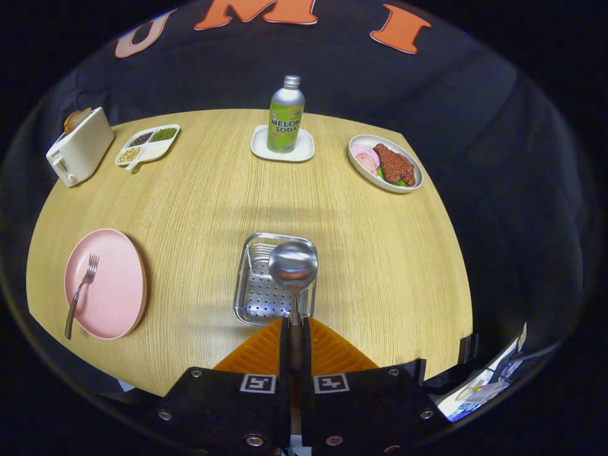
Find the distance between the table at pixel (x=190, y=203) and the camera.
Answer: ~325 mm
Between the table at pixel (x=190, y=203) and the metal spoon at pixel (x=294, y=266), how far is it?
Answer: ~265 mm
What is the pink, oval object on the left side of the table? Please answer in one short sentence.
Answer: It is a plate.
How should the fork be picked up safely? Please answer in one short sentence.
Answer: Grasp the fork by its handle, keeping clear of the pointed tines.
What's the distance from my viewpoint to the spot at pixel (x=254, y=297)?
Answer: ~250 mm
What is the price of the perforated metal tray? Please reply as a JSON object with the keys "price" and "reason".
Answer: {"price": null, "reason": "The price cannot be determined from the photo."}
